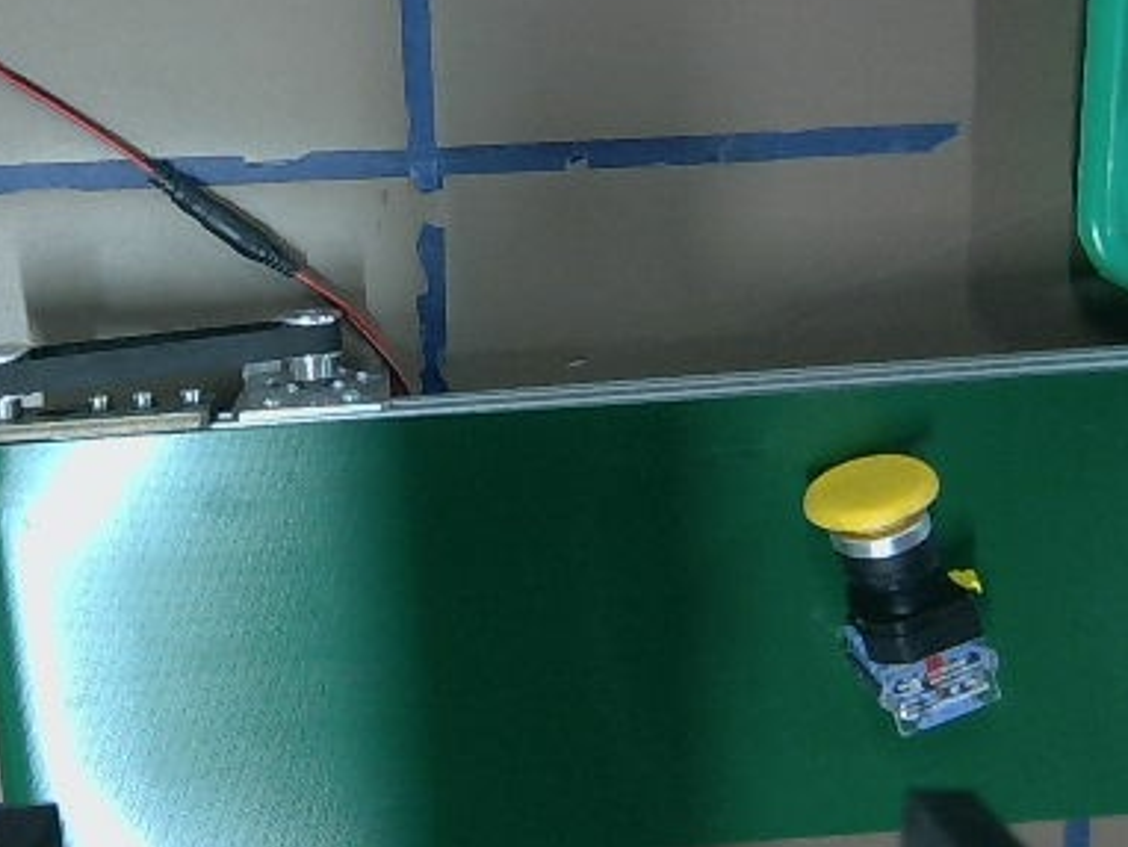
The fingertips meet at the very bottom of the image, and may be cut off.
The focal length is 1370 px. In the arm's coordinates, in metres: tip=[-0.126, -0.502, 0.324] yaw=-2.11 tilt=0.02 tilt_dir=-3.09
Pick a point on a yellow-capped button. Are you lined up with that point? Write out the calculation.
Yellow-capped button: at (872, 494)
Spot straight below the gripper: (401, 411)
Offset right in the picture: about 0.142 m
Offset up in the picture: about -0.027 m
Picture right, in the arm's axes = (cos(yaw), sin(yaw)) = (cos(-2.11), sin(-2.11)) = (-0.513, -0.858)
Picture up, in the arm's axes = (-sin(yaw), cos(yaw)) = (0.858, -0.513)
Move = offset right * picture right + offset up * picture up = 0.142 * (-0.513, -0.858) + (-0.027) * (0.858, -0.513) = (-0.096, -0.108) m
Target = tip + move = (-0.126, -0.502) + (-0.096, -0.108) = (-0.222, -0.610) m
Length of the move = sqrt((-0.096)^2 + (-0.108)^2) = 0.144 m
Lined up (within 0.02 m)? 0.144 >= 0.02, so no
